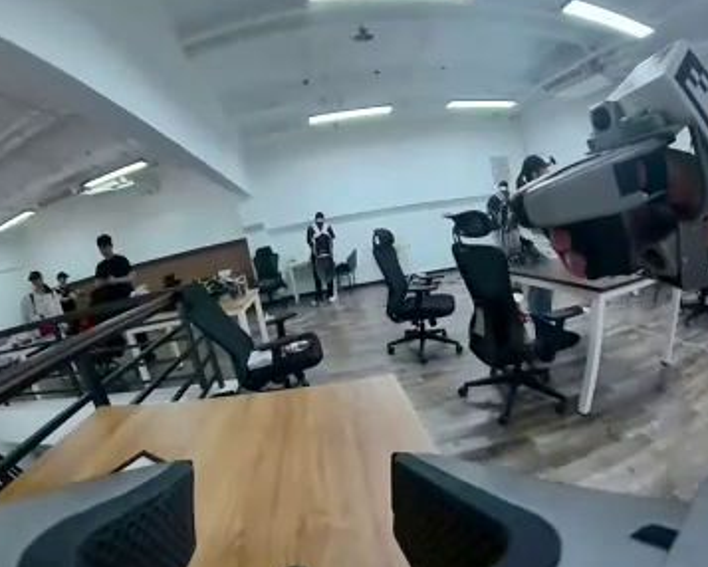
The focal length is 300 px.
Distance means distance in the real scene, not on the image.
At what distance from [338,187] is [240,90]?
2572 millimetres

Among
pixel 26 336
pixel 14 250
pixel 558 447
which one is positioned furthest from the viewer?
pixel 14 250

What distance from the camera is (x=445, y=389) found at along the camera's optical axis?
7.174 feet

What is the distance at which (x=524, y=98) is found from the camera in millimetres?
5779

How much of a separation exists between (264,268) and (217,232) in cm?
119.9

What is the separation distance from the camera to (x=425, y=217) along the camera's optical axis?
6475 millimetres

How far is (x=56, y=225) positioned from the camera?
4451 mm

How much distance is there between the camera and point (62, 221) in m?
4.488

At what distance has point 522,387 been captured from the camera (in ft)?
6.703

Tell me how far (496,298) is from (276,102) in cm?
463.6

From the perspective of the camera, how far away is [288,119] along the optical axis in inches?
201.37

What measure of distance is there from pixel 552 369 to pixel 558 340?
0.749 metres

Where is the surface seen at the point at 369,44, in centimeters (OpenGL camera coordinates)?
(33.6, 323.6, -362.3)

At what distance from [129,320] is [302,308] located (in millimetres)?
4147

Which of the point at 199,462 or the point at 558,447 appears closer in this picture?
the point at 199,462

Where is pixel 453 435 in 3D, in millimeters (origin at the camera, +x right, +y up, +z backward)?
(619, -883, -1659)

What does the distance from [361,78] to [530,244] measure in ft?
12.402

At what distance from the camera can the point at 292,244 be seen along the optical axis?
588.6 centimetres

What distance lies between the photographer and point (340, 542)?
13.56 inches

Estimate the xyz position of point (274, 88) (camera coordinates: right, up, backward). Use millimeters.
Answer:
(-1103, 3067, -4188)

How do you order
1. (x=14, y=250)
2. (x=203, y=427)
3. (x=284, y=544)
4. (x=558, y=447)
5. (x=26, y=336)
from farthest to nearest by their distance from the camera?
(x=14, y=250) > (x=26, y=336) > (x=558, y=447) > (x=203, y=427) > (x=284, y=544)

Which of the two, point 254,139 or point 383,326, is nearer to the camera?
point 383,326
